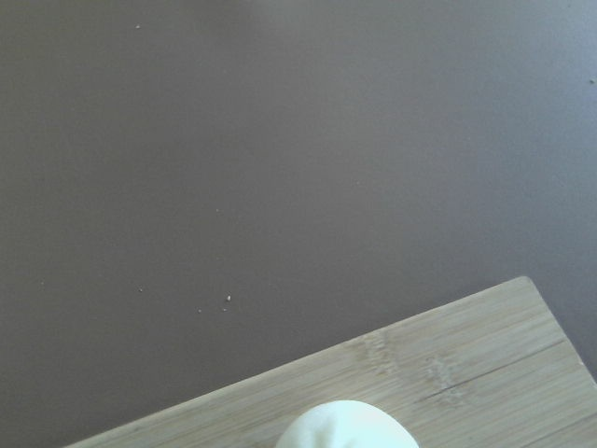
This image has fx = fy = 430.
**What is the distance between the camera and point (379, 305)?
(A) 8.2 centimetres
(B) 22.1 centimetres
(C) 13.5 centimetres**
(B) 22.1 centimetres

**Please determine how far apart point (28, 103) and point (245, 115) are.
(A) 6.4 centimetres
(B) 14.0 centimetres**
(B) 14.0 centimetres

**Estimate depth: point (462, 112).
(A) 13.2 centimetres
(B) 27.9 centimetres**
(B) 27.9 centimetres

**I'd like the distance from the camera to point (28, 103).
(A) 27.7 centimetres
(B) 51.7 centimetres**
(A) 27.7 centimetres

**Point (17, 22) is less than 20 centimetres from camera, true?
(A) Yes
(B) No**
(B) No

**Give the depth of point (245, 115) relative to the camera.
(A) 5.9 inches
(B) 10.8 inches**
(B) 10.8 inches

